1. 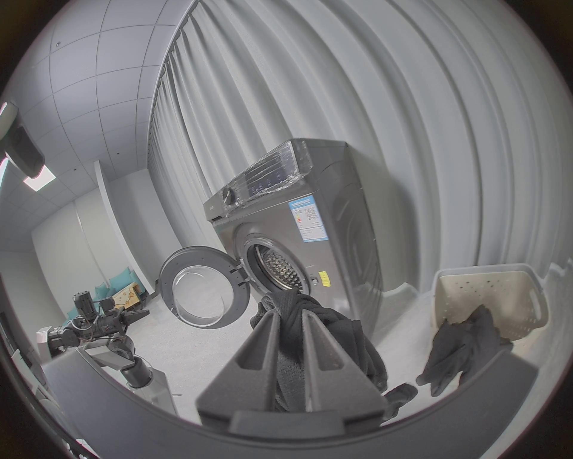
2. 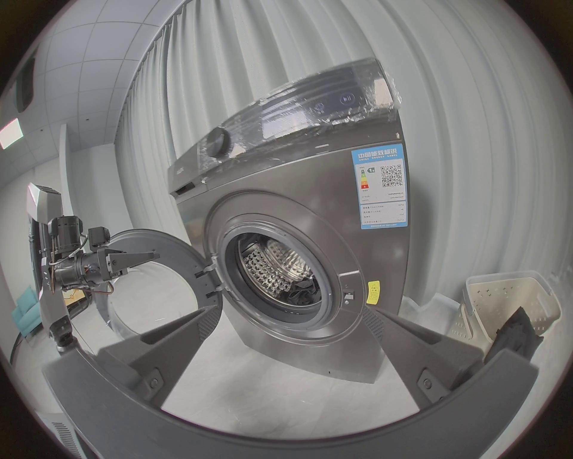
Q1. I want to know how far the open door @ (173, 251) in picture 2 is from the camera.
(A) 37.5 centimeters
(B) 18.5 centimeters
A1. (A)

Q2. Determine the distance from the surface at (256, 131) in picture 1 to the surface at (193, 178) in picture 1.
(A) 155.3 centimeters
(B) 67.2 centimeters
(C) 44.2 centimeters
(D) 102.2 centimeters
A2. (D)

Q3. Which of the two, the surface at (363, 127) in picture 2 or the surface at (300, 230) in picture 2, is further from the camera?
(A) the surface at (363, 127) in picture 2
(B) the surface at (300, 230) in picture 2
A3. (B)

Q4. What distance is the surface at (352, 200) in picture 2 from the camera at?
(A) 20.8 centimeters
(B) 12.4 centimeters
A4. (A)

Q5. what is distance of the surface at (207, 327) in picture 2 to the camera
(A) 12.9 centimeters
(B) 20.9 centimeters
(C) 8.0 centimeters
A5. (C)

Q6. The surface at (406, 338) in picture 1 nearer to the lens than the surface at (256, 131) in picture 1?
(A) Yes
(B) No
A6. (A)

